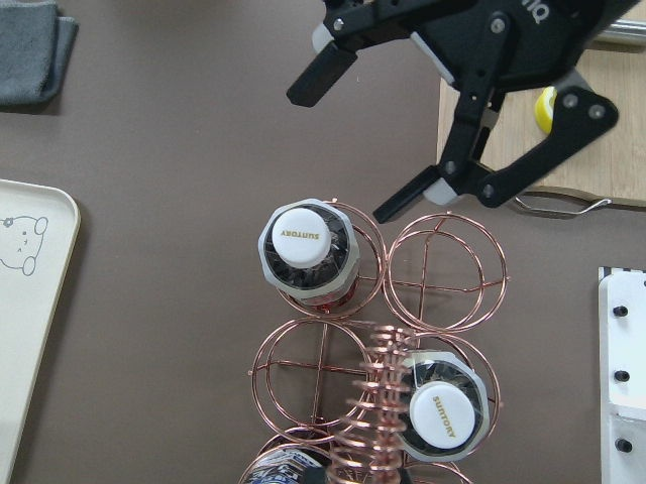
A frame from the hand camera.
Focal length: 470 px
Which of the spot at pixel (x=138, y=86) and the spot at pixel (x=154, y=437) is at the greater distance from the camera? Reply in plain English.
My answer is the spot at pixel (x=138, y=86).
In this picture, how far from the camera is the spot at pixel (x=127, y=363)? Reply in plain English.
Close to 17.4 inches.
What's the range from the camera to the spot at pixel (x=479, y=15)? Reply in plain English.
The spot at pixel (x=479, y=15) sits about 7.0 inches away.
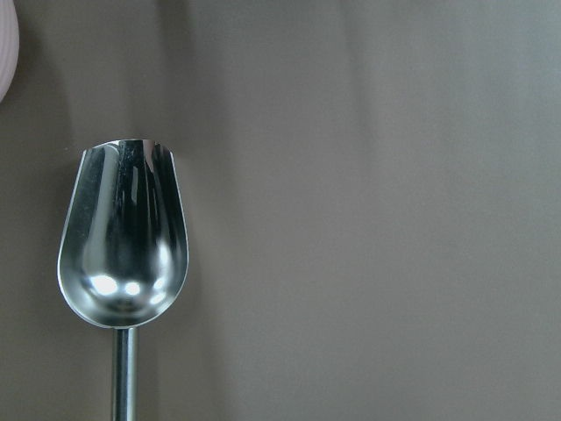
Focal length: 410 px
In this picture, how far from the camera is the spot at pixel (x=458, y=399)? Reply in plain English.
Close to 14.5 inches.
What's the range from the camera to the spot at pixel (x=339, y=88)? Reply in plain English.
The spot at pixel (x=339, y=88) sits about 13.7 inches away.
